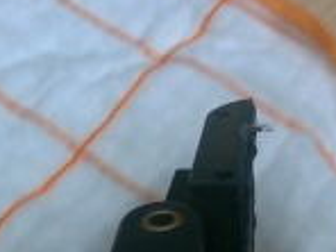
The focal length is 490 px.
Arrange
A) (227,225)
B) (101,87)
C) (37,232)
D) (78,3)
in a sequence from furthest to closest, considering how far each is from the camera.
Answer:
1. (78,3)
2. (101,87)
3. (37,232)
4. (227,225)

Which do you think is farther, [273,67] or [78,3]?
[78,3]

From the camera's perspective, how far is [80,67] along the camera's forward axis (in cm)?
16.2

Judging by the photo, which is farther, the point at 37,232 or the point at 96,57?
the point at 96,57

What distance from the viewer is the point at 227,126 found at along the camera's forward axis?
95 mm

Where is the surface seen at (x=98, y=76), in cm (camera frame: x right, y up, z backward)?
(-2.0, 1.5, -15.8)

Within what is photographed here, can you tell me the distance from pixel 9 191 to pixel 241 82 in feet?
0.238

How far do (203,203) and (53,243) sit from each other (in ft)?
0.206

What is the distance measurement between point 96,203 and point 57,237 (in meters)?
0.013

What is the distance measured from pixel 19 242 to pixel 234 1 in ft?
0.339

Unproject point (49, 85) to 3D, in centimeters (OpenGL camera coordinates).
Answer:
(-3.5, 1.2, -15.8)

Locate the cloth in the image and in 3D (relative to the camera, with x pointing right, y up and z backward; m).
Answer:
(57,48), at (-0.035, 0.025, -0.172)

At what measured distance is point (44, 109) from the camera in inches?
5.99

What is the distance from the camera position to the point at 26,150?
0.473 feet

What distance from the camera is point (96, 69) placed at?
0.160m

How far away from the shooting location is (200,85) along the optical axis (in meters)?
0.154

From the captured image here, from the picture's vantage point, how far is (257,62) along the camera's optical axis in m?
0.157

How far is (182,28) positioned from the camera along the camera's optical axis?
17.2 cm
